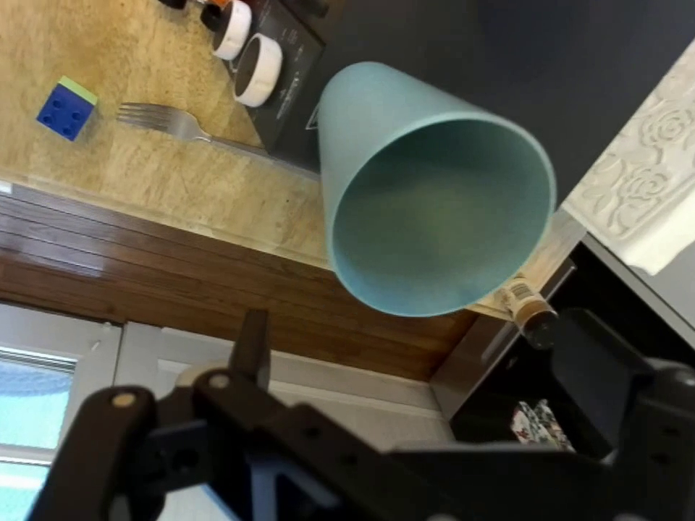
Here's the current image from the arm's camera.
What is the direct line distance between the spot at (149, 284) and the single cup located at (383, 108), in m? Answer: About 1.647 m.
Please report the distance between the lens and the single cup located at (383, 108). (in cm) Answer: Close to 20.7 cm.
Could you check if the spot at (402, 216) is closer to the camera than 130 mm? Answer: no
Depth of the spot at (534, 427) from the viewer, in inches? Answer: Its depth is about 69.7 in.
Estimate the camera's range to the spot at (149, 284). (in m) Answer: It's roughly 1.707 m from the lens.
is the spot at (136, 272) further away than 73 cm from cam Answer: yes
